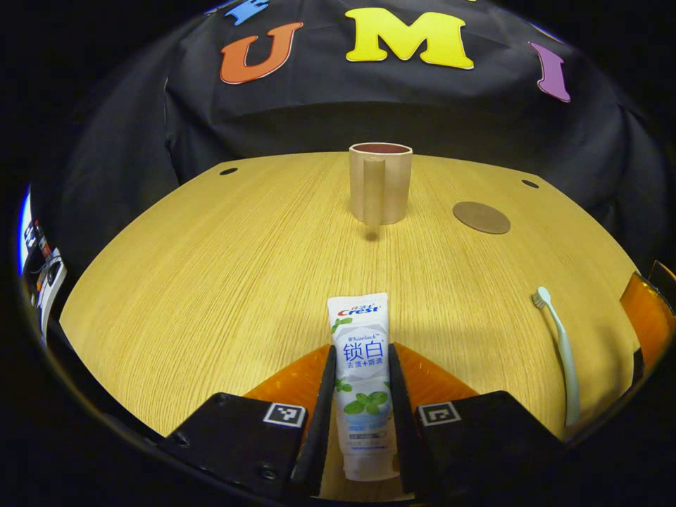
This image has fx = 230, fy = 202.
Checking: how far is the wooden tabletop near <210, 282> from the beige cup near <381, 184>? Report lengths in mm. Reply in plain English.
The direct distance between the wooden tabletop near <210, 282> and the beige cup near <381, 184> works out to 212 millimetres.
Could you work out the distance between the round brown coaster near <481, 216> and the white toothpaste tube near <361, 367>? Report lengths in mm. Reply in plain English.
The white toothpaste tube near <361, 367> lies at a distance from the round brown coaster near <481, 216> of about 286 millimetres.
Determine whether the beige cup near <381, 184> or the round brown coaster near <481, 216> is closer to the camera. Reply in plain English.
Depth-wise, of the beige cup near <381, 184> and the round brown coaster near <481, 216>, the nearer is the beige cup.
